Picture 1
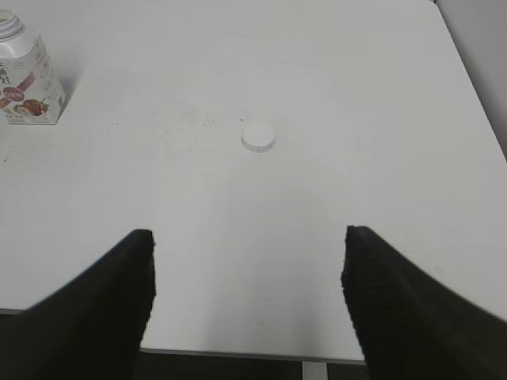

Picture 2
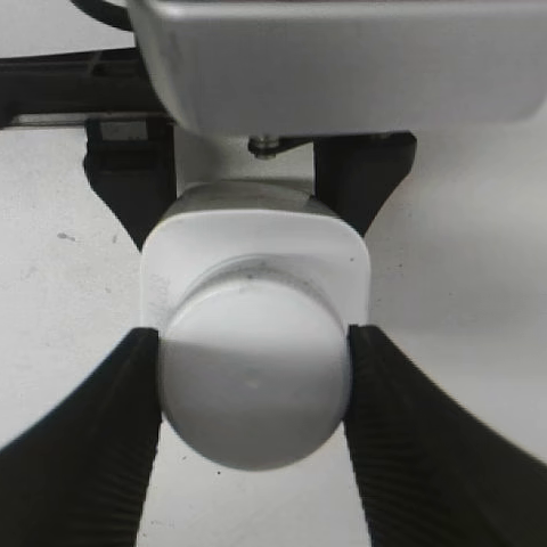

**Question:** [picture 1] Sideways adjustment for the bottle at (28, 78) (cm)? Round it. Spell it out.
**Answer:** twenty-two centimetres to the left

